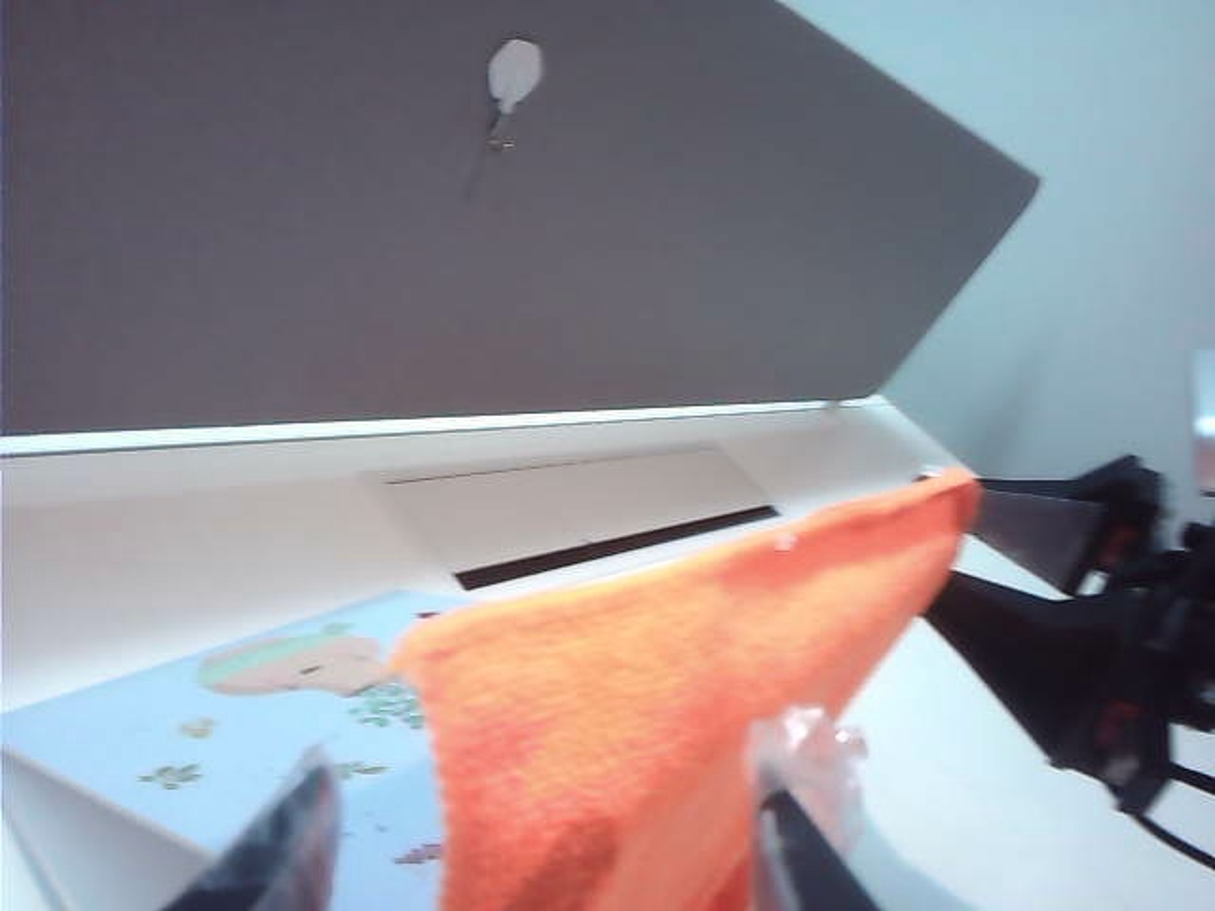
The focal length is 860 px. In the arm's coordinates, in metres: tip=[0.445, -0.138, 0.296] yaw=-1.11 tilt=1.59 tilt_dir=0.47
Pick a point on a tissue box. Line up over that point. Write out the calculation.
Tissue box: pixel (137, 773)
Where the gripper would land: below the picture
Gap right in the picture: about -0.076 m
Gap up in the picture: about 0.119 m
Picture right, in the arm's axes = (cos(yaw), sin(yaw)) = (cos(-1.11), sin(-1.11)) = (0.445, -0.896)
Picture up, in the arm's axes = (-sin(yaw), cos(yaw)) = (0.896, 0.445)
Move = gap right * picture right + gap up * picture up = -0.076 * (0.445, -0.896) + 0.119 * (0.896, 0.445) = (0.073, 0.121) m
Goal = tip + move = (0.445, -0.138) + (0.073, 0.121) = (0.518, -0.017) m
Distance to move = sqrt(0.073^2 + 0.121^2) = 0.141 m
Lined up already (within 0.02 m)? 0.141 >= 0.02, so no
